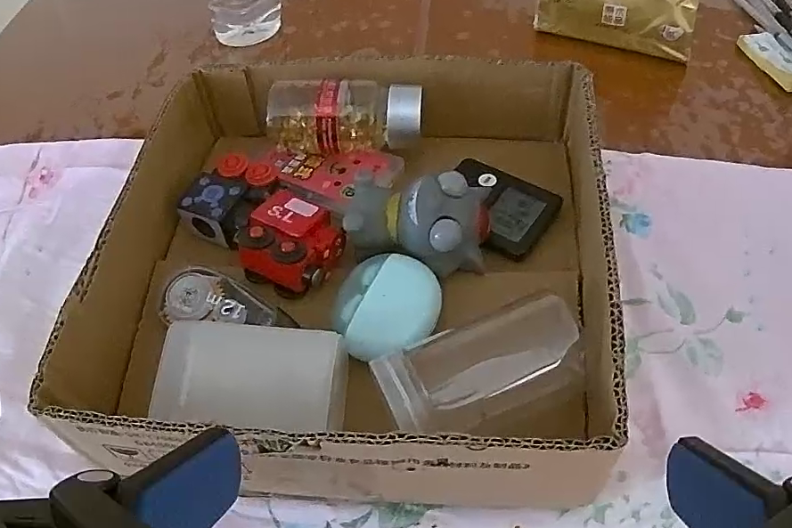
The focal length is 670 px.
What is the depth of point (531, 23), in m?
0.538
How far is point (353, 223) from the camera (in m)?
0.331
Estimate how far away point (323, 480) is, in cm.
27.1
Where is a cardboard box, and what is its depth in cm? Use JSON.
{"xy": [525, 117], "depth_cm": 41.6}
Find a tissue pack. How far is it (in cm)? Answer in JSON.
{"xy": [609, 1], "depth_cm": 48.3}
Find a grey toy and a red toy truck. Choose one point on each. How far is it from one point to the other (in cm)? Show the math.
Grey toy: at (436, 218), depth: about 32.9 cm
Red toy truck: at (292, 242), depth: about 33.4 cm
Difference across the image: about 7.5 cm
Depth difference = 33.4 - 32.9 = 0.5 cm
Straight-line distance = sqrt(difference across the image^2 + depth difference^2) = sqrt(7.5^2 + 0.5^2) = 7.5 cm
